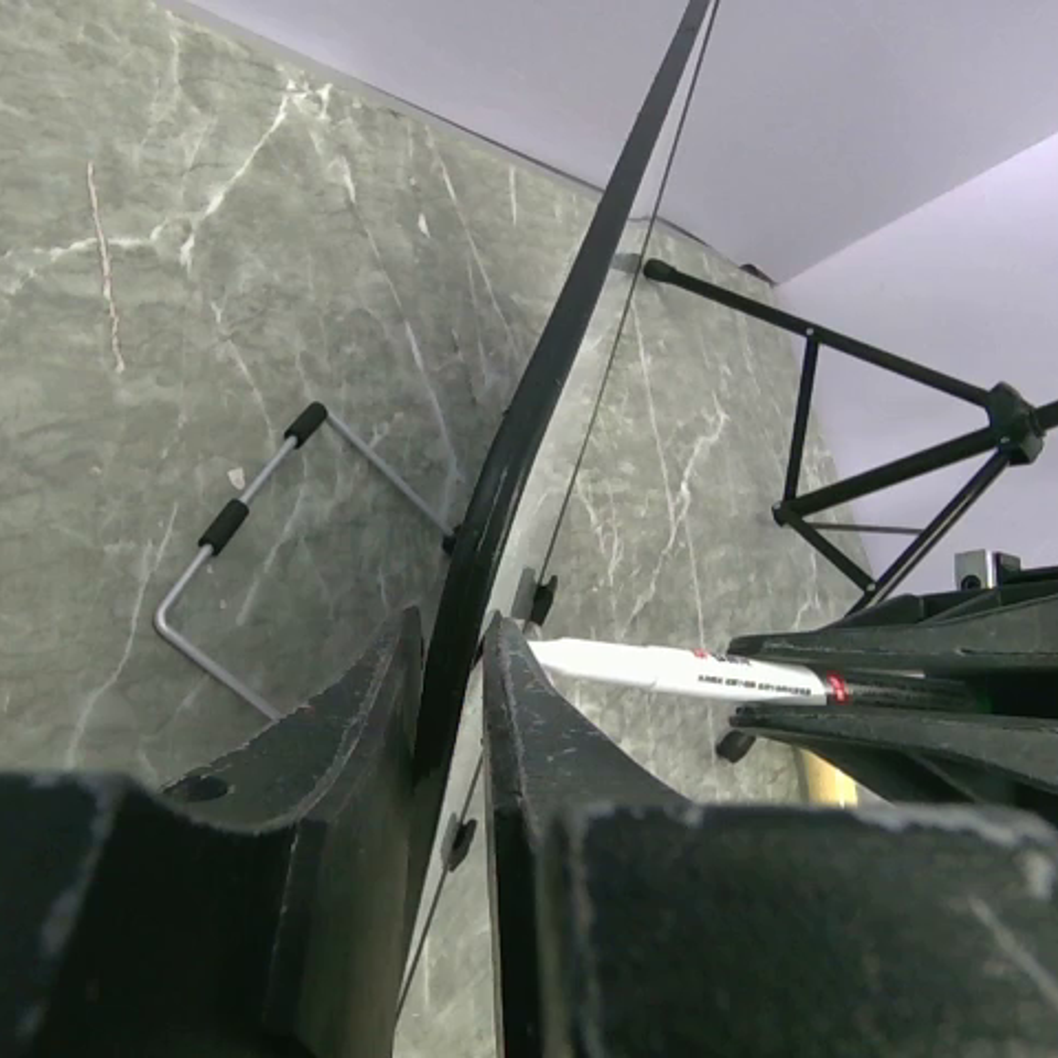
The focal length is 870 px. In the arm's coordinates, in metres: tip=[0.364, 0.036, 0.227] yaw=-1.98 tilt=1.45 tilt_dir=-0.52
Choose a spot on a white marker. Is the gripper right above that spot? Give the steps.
White marker: pixel (664, 671)
Spot straight below the gripper: (35, 818)
Error right in the picture ≈ 0.054 m
Error up in the picture ≈ 0.007 m
Picture right, in the arm's axes = (cos(yaw), sin(yaw)) = (cos(-1.98), sin(-1.98)) = (-0.398, -0.917)
Picture up, in the arm's axes = (-sin(yaw), cos(yaw)) = (0.917, -0.398)
Move = error right × picture right + error up × picture up = 0.054 × (-0.398, -0.917) + 0.007 × (0.917, -0.398) = (-0.015, -0.052) m
New position = tip + move = (0.364, 0.036) + (-0.015, -0.052) = (0.349, -0.016) m
Length of the move = √((-0.015)² + (-0.052)²) = 0.054 m
Lined up (within 0.02 m)? 0.054 ≥ 0.02, so no
